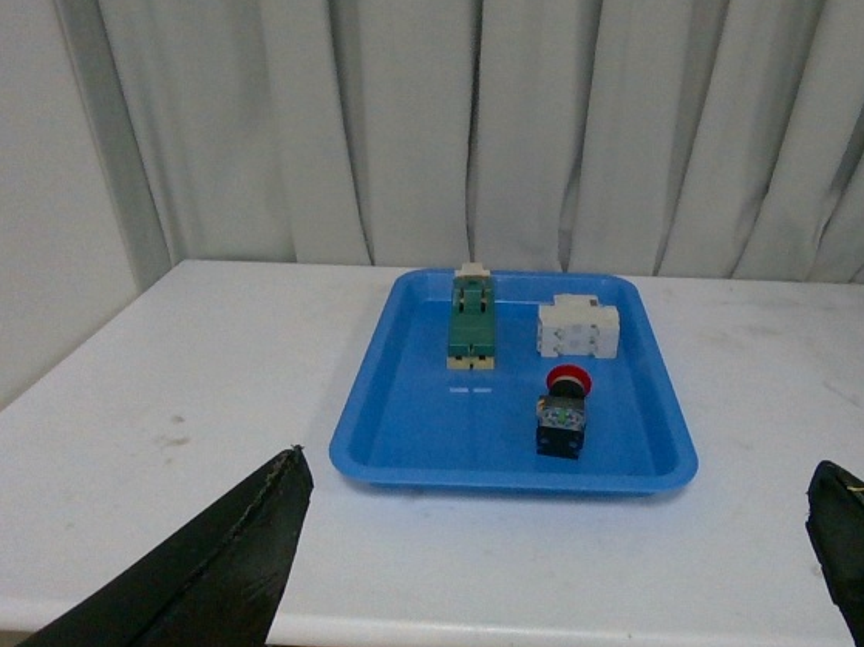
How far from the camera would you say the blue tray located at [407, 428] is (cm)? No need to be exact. 50 cm.
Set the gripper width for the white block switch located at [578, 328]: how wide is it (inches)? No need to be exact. 3 in.
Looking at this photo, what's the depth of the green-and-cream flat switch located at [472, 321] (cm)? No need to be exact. 59 cm.
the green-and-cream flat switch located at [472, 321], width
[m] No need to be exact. 0.04 m.
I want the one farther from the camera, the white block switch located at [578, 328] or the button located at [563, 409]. The white block switch.
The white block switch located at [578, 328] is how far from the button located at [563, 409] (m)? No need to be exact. 0.12 m.
